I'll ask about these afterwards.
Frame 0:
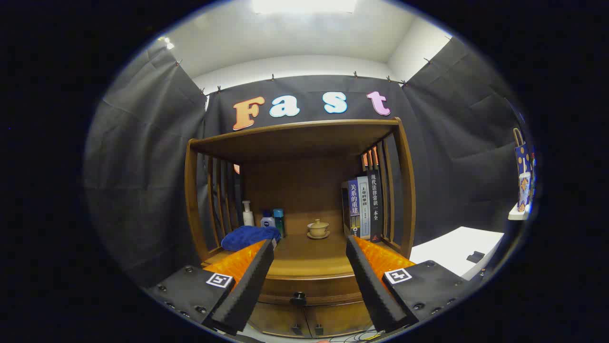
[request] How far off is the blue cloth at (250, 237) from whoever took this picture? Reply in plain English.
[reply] 47.6 cm from the camera.
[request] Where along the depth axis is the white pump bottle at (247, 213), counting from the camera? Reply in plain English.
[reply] It's 63.4 cm away.
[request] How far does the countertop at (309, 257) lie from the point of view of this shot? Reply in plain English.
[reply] Somewhere near 42.3 cm.
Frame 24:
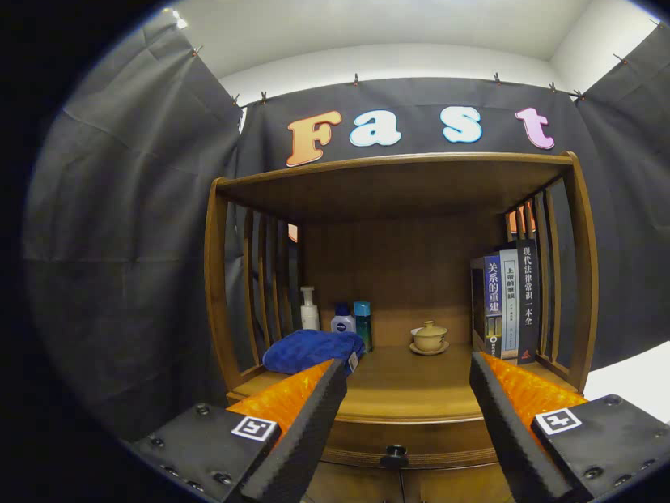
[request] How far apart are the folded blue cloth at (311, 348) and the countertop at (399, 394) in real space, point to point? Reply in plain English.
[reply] Roughly 20.5 cm.
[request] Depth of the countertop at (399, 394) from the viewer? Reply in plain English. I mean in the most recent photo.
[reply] Its depth is about 37.9 cm.
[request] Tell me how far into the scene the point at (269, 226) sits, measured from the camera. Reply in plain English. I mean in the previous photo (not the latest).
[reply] Estimated at 61.3 cm.
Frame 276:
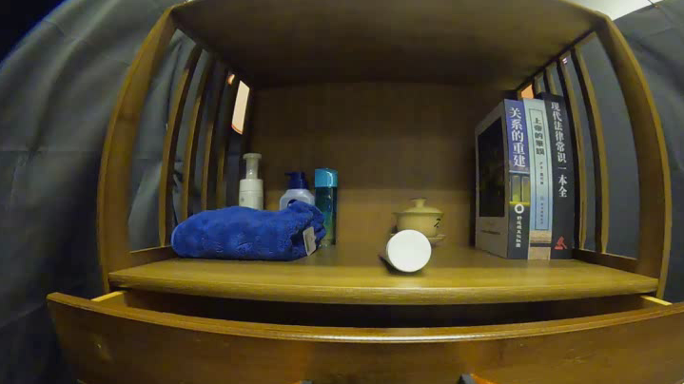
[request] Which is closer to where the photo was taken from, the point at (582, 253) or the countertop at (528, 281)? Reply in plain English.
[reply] the countertop at (528, 281)
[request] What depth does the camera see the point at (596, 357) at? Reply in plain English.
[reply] It's about 11.1 cm away.
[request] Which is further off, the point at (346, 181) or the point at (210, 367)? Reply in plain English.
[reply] Probably the point at (346, 181).
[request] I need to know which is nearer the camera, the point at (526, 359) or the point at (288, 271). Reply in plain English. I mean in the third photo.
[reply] Should be the point at (526, 359).
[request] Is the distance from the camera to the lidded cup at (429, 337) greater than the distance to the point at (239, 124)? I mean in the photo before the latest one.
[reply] No.
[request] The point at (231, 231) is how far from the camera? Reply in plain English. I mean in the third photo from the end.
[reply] About 51.1 cm from the camera.
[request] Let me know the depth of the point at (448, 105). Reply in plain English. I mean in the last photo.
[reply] That's 61.3 cm.
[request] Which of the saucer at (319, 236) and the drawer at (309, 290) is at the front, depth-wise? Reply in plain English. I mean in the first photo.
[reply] The closer one is the drawer.
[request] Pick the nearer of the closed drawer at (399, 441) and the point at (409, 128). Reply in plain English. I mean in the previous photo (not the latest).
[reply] That's the closed drawer at (399, 441).
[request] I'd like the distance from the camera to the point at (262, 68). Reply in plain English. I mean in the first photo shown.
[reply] It's roughly 135.4 cm from the lens.
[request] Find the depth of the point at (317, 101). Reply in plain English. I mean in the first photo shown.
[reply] I'd say 124.3 cm.
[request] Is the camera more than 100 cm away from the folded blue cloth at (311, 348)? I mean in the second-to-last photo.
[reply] No.
